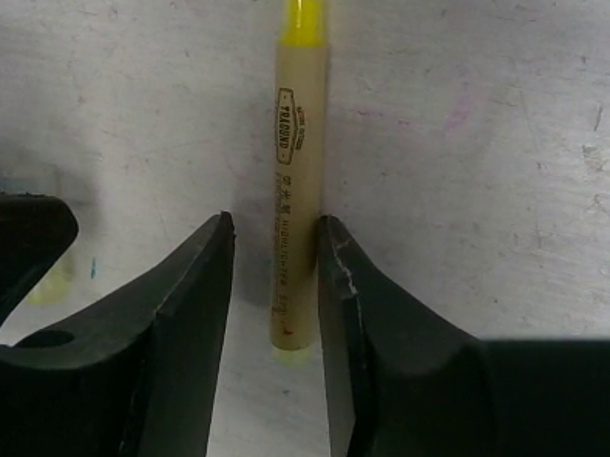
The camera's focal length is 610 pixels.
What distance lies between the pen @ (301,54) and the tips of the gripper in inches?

1.8 inches.

